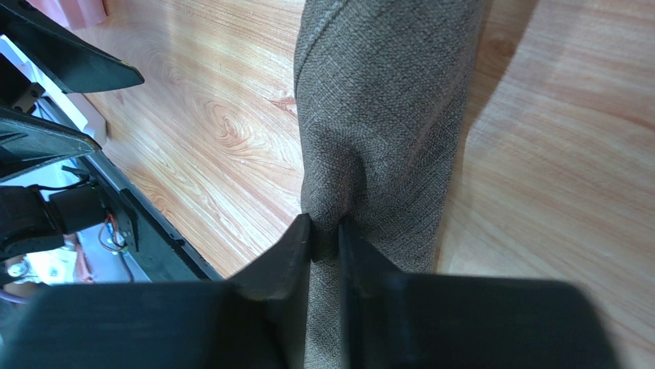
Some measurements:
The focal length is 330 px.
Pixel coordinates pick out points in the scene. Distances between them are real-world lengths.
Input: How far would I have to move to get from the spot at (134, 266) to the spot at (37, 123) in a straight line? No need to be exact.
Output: The 3D distance between the spot at (134, 266) and the spot at (37, 123) comes to 397 millimeters.
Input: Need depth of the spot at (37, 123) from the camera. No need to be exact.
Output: From the lens, the spot at (37, 123) is about 191 millimeters away.
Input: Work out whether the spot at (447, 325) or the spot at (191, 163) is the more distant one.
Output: Of the spot at (447, 325) and the spot at (191, 163), the one with the larger depth is the spot at (191, 163).
